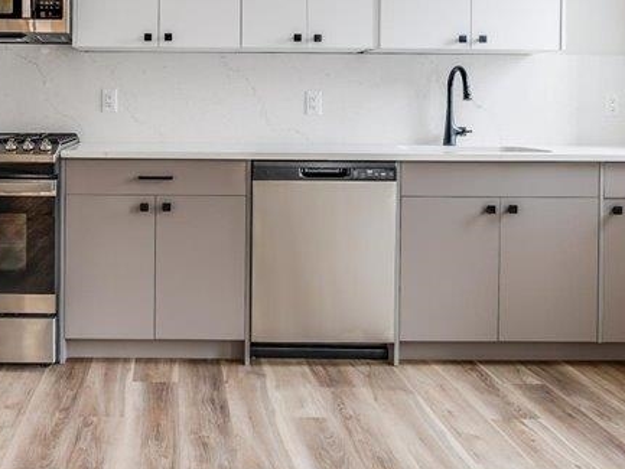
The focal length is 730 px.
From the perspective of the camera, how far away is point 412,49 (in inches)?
136

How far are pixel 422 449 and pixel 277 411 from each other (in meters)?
0.51

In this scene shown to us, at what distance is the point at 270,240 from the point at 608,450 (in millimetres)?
1347

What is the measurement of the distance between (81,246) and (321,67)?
1522mm

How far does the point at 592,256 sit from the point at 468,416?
1.00m

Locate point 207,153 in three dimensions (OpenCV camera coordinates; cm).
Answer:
(-46, -35, 302)

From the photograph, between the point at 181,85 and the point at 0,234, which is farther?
the point at 181,85

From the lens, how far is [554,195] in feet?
11.0

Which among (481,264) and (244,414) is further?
(481,264)

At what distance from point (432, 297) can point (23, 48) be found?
224cm

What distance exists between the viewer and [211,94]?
3.61 meters

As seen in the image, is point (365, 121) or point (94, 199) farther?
point (365, 121)

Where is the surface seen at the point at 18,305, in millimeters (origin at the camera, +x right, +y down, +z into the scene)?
(-1230, 291, 2933)

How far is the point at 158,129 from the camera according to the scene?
3.58m

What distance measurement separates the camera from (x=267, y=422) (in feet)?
8.83

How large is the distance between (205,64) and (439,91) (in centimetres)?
120

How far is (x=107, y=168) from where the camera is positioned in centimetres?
296

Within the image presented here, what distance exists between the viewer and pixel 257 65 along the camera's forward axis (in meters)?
3.62

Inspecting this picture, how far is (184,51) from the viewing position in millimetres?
3420

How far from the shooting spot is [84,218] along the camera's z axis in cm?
298

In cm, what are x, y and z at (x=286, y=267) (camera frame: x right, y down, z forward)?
(-14, 12, 318)
